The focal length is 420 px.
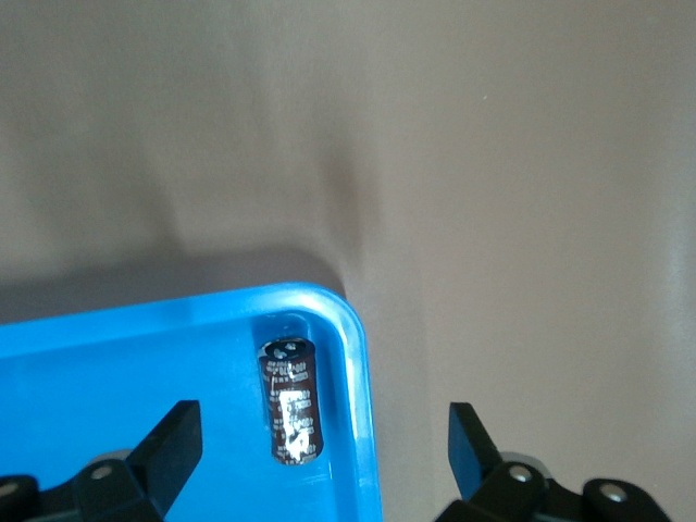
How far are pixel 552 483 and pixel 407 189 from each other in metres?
0.157

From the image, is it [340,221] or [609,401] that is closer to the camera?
[340,221]

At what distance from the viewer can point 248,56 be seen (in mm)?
194

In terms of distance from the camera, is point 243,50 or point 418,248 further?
point 418,248

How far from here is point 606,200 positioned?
0.255 m

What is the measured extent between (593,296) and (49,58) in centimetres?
31.9

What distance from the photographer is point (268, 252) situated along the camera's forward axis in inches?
8.65

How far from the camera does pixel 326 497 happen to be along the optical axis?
263 millimetres

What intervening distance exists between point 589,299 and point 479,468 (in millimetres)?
200

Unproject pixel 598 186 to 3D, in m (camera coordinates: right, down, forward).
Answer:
(0.149, -0.048, 0.251)

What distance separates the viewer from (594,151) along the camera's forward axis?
0.245 metres

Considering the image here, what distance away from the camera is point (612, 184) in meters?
0.253

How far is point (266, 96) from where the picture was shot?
0.200 meters

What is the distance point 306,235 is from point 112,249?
0.094 metres

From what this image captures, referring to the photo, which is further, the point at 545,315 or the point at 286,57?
the point at 545,315

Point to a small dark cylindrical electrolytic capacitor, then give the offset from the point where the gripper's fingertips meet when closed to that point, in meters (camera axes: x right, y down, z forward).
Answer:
[287,400], offset (-0.021, 0.004, 0.043)

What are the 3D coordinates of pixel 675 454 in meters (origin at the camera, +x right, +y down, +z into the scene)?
(0.254, 0.148, 0.328)

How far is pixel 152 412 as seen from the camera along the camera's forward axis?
8.88 inches
